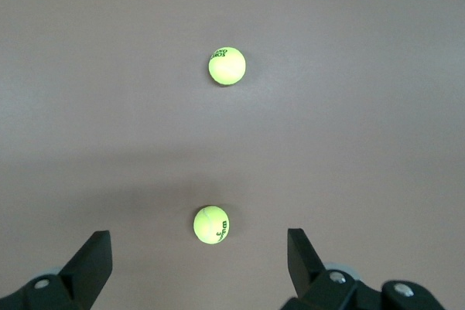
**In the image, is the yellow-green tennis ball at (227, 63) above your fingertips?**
yes

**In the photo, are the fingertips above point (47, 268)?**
yes

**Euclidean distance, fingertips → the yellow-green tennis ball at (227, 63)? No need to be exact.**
16 in

